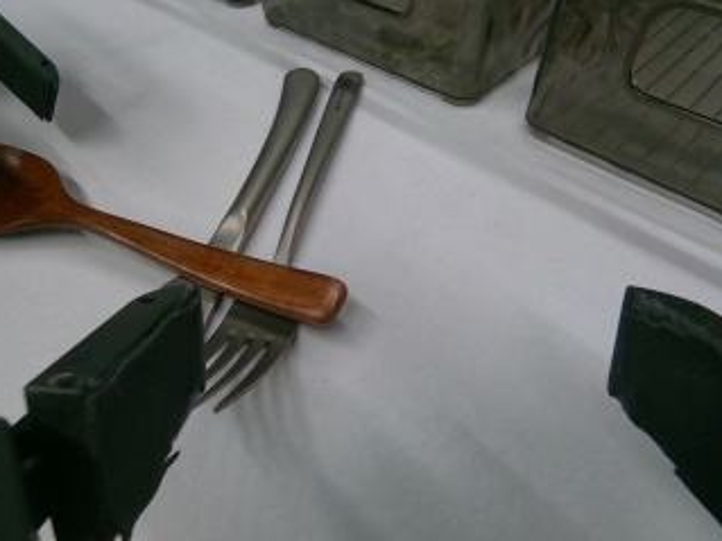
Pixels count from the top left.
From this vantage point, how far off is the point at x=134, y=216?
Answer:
That's 186 millimeters.
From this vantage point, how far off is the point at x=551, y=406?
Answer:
That's 131 millimeters.
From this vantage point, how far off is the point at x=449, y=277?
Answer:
That's 161 millimeters.
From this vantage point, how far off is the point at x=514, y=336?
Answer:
That's 145 millimeters.
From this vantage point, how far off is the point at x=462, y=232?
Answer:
That's 174 millimeters.
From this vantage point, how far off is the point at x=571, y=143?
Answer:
That's 198 millimeters.
